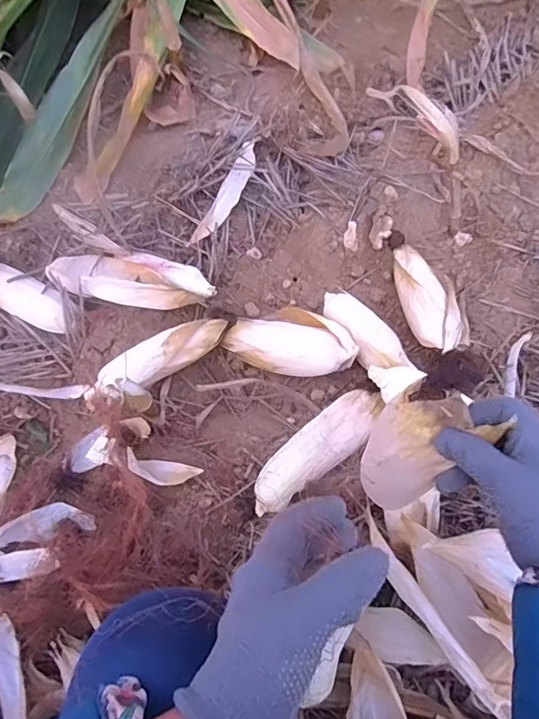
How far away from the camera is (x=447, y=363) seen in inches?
12.55

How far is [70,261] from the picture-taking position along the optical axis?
0.799 metres

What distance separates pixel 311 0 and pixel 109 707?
1.237 meters

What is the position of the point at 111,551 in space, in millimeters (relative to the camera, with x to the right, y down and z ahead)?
(-205, 249, 615)

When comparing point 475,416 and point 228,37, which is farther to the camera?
point 228,37

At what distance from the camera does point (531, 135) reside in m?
0.906

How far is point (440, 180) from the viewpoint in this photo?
85.6cm

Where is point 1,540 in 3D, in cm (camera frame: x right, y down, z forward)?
(-36.5, 24.7, 64.7)

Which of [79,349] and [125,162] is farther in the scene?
[125,162]

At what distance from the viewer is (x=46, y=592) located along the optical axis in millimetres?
609

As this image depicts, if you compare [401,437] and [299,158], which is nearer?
[401,437]

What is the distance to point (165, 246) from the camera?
864 millimetres

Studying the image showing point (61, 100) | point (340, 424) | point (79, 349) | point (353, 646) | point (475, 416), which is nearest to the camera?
point (475, 416)

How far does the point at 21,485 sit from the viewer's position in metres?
0.690

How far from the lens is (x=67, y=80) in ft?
2.875

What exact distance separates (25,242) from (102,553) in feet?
1.790

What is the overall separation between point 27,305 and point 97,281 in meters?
0.115

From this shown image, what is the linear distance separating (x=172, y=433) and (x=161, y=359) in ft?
0.380

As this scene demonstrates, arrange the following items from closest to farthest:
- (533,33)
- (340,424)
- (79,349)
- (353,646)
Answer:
1. (353,646)
2. (340,424)
3. (79,349)
4. (533,33)

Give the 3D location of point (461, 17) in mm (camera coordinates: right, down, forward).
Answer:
(420, -748, 1039)

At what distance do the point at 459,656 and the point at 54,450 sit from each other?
596 millimetres

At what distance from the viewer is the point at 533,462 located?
1.039 ft

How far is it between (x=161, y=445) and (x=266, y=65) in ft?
2.677
